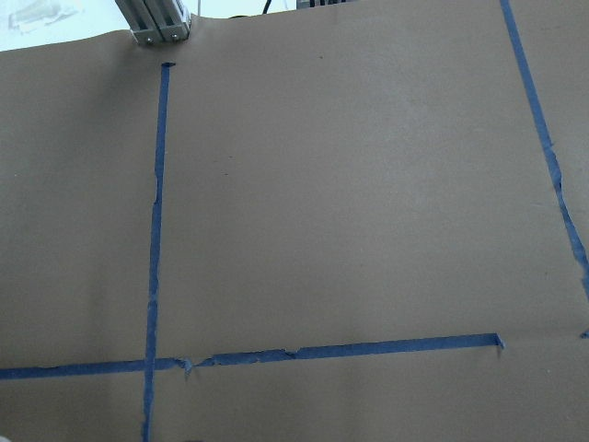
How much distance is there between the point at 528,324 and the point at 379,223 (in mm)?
155

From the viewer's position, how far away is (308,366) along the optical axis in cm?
37.4

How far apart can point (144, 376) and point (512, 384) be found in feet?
1.045

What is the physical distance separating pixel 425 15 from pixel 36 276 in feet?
1.689

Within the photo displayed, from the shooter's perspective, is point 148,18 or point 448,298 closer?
point 448,298

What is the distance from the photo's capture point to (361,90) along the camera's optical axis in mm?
469

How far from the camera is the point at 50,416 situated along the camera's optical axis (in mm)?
382

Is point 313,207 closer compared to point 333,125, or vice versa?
point 313,207

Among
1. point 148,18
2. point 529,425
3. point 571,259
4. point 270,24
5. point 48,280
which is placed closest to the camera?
point 529,425

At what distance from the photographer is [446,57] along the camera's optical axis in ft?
1.549

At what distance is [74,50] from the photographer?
53.7 centimetres

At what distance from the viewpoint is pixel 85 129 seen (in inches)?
19.39

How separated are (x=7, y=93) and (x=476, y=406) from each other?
24.32 inches

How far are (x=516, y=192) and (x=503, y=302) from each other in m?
0.108

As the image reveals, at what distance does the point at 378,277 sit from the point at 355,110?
0.184m

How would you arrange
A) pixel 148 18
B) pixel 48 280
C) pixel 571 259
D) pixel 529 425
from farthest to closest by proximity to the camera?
pixel 148 18, pixel 48 280, pixel 571 259, pixel 529 425

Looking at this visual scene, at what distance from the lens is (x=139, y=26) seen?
0.489m

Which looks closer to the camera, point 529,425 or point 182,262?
point 529,425

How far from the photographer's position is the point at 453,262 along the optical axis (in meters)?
0.392

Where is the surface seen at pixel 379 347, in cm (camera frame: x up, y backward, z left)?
(-11.2, -37.3, -7.4)

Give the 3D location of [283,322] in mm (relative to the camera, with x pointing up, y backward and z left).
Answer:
(-95, -390, 11)

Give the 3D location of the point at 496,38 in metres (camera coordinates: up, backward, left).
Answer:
(0.202, -0.473, -0.224)

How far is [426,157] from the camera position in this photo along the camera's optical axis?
0.432m
